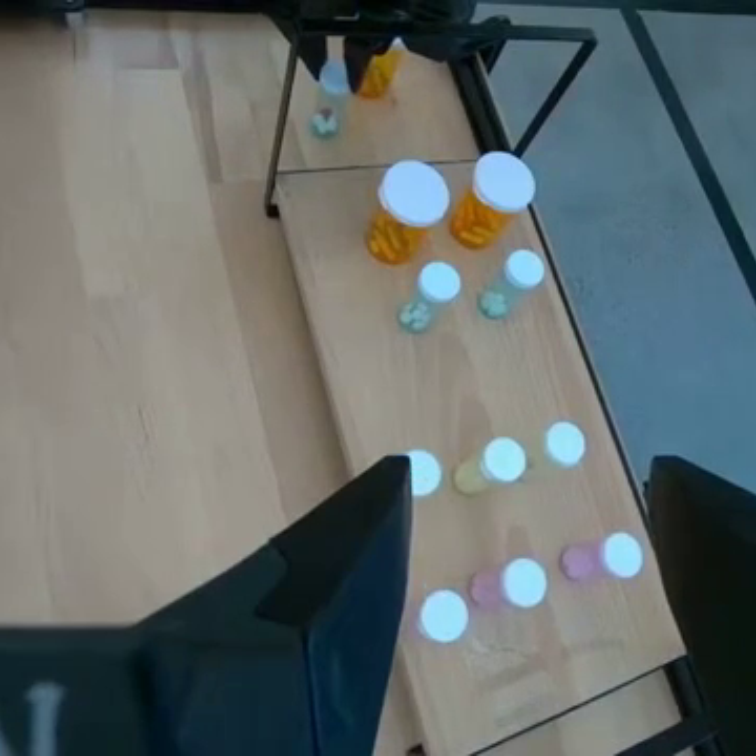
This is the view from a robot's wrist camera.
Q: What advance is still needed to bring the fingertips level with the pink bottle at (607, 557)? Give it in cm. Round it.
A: Roughly 24cm.
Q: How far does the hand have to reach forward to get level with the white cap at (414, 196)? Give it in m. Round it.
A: Roughly 0.35m.
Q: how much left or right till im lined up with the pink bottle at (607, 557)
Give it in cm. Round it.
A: 8cm to the right to line up with the pink bottle at (607, 557).
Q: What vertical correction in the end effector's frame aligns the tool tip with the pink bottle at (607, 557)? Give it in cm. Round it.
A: In the gripper's frame, the vertical correction needed to align with the pink bottle at (607, 557) is 19cm down.
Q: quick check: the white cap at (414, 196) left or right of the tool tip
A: Easy: left.
